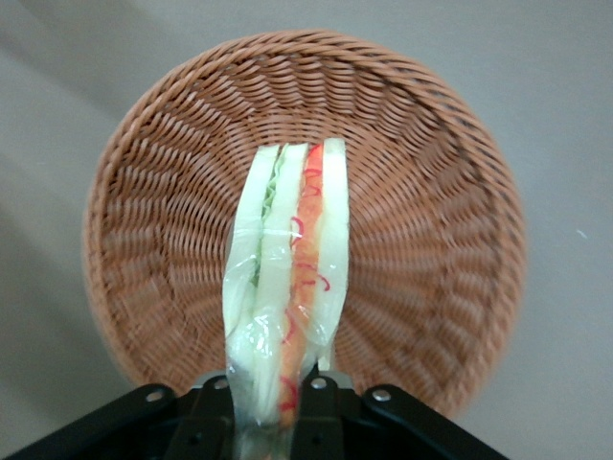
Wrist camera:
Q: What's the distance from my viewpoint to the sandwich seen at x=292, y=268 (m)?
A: around 0.145 metres
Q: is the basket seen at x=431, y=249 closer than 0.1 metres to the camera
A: no
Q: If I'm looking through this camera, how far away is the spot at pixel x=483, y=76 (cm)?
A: around 26.5 centimetres
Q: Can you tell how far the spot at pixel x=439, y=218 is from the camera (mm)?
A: around 267 millimetres
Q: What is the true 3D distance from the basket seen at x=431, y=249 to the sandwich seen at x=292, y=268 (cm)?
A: around 15.9 centimetres
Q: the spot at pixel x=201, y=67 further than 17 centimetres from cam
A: yes
